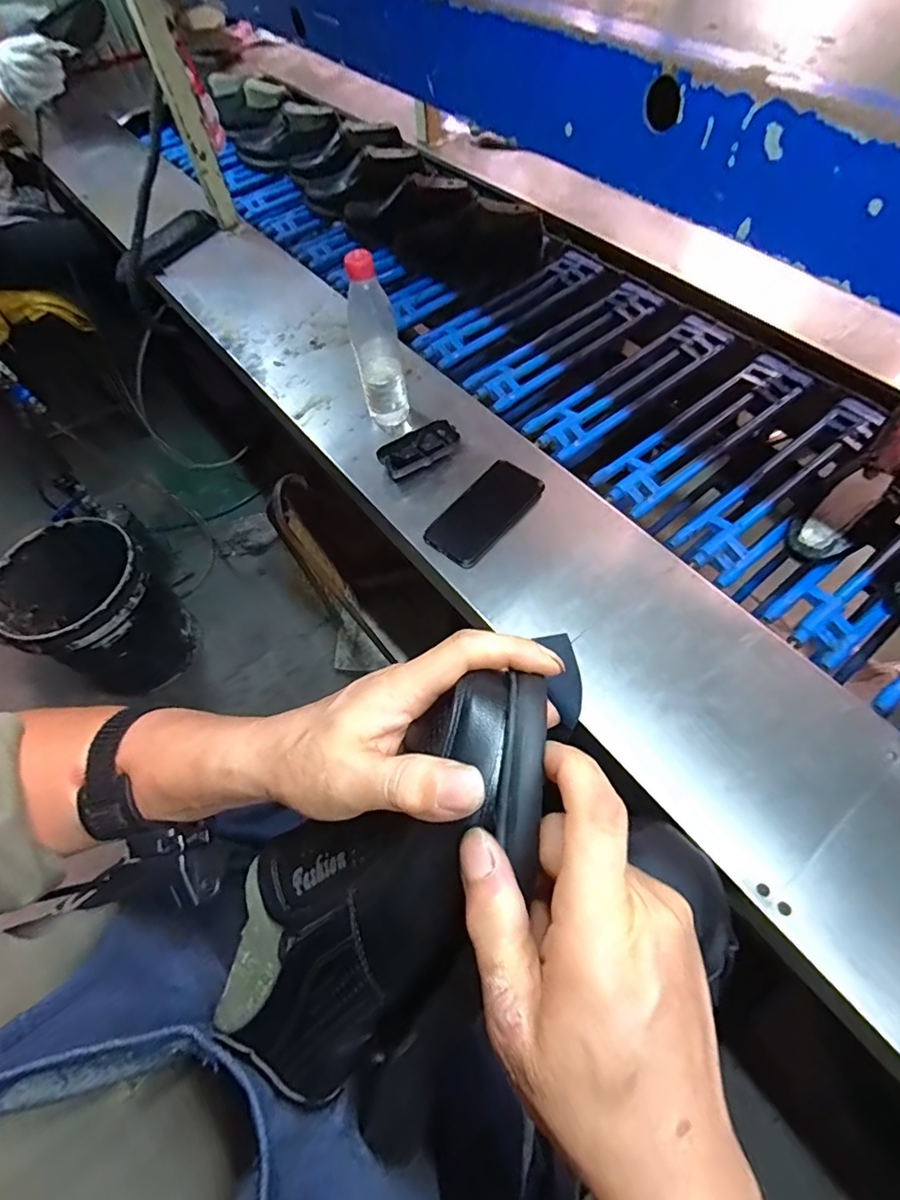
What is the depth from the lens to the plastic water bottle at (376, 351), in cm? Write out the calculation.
Edge pixels: (356, 248), (393, 432)
Real size across the view ≈ 25.1 cm
Size in pixels = sqrt((393 - 356)^2 + (432 - 248)^2) = 188 px
Focal length ≈ 530 px
Depth = focal length * real size / size in pixels = 530 * 25.1 / 188 = 70.8 cm
